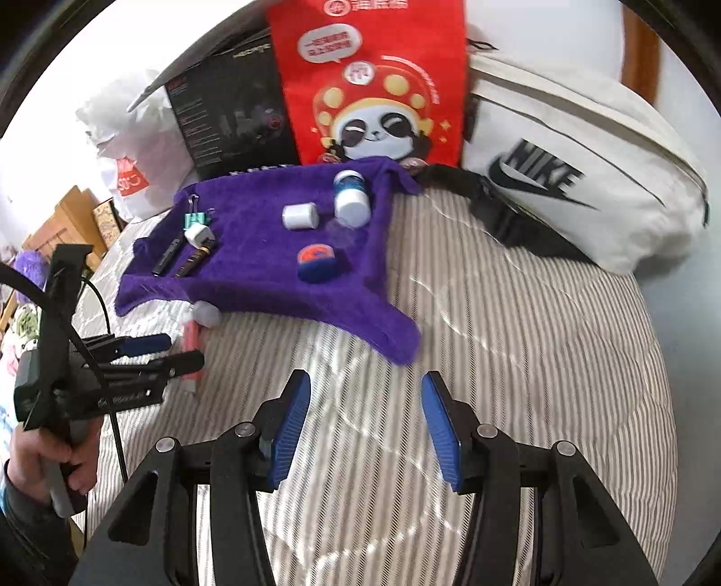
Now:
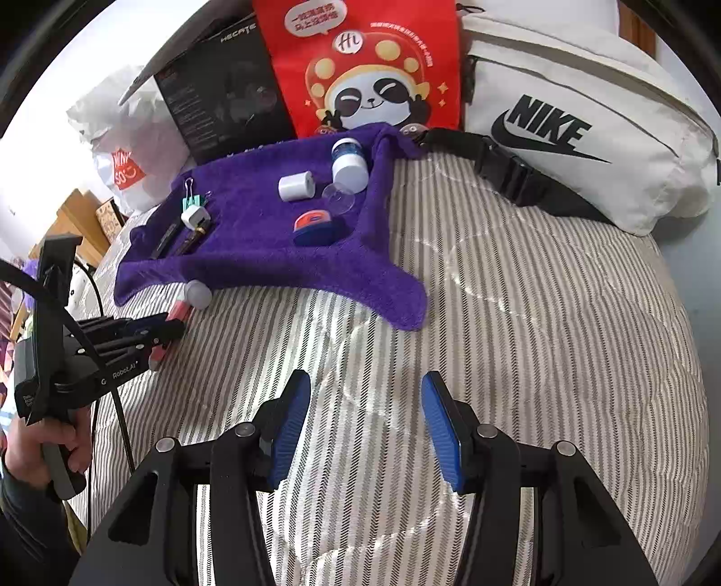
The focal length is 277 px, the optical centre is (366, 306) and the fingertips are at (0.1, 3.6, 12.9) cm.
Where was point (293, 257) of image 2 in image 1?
[296, 288]
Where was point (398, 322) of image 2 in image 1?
[392, 357]
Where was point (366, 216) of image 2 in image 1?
[367, 257]
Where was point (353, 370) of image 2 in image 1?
[351, 398]
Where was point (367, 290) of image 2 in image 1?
[365, 326]
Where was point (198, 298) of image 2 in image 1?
[208, 317]
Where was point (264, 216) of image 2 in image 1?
[268, 243]
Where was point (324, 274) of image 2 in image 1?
[325, 307]
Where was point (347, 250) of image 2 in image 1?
[347, 287]
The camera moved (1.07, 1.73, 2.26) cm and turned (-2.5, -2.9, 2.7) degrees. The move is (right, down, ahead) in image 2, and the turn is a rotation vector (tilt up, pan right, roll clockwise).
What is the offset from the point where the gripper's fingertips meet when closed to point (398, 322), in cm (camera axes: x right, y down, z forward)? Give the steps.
Same point in image 1: (392, 357)
Lens distortion: small
Without the rotation = (392, 357) rotated by (2.5, 2.9, -2.7) degrees = (408, 343)
Disparity in y = 343 - 322 = 21 px
Pixels from centre = 343 - 306 = 37 px
Depth = (focal length * move down - pixels from centre * move ahead) / disparity = (277 * 1.73 - 37 * 2.26) / 21 = (479.21 - 83.62) / 21 = 395.59 / 21 = 18.8 cm
Right of the camera = (x - centre x) * depth / focal length = (398 - 366) * 18.8 / 277 = 2.2 cm
Down from the camera = (y - centre y) * depth / focal length = (322 - 306) * 18.8 / 277 = 1.1 cm
Offset = (right, down, depth) - fingertips = (2.2, 1.1, 18.8) - (0.1, 3.6, 12.9) = (2.1, -2.5, 5.9) cm
Between the fingers? no
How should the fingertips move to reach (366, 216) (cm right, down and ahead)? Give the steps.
Same point in image 1: (367, 257)
Lens distortion: too large to triangulate
Depth ~ 20.1 cm
Right of the camera ~ 0.0 cm
Down from the camera ~ -6.8 cm
Offset = (right, down, depth) - fingertips = (0.0, -6.8, 20.1) - (0.1, 3.6, 12.9) = (-0.1, -10.4, 7.2) cm
Between the fingers? no
